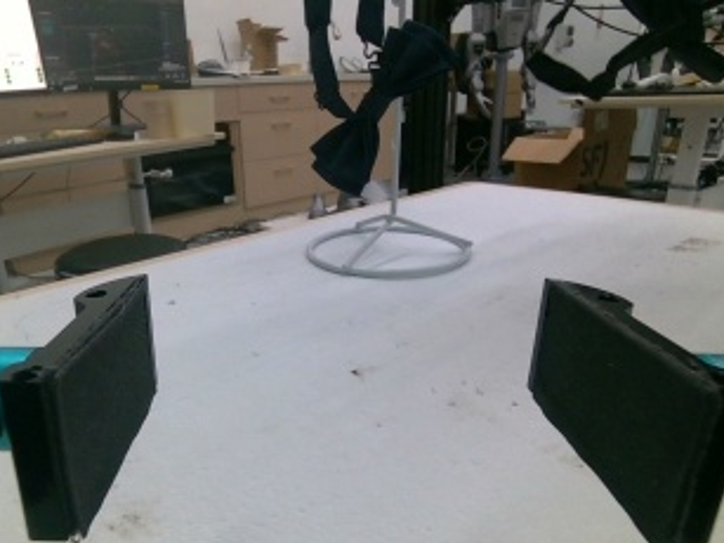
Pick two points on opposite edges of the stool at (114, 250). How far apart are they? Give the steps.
True size ~ 29.1 cm
Opposite edges: (56, 265), (170, 237)
Apparent size = sqrt((170 - 56)**2 + (265 - 237)**2) = 117 px
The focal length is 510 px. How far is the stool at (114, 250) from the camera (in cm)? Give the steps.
Depth = focal length * true size / apparent size = 510 * 29.1 / 117 = 126.8 cm
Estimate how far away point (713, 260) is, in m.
0.384
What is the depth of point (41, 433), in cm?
6.5
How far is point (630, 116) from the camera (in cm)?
222.4
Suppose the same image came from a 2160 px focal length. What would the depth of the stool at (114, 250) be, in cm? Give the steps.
Depth = focal length * true size / apparent size = 2160 * 29.1 / 117 = 537.2 cm
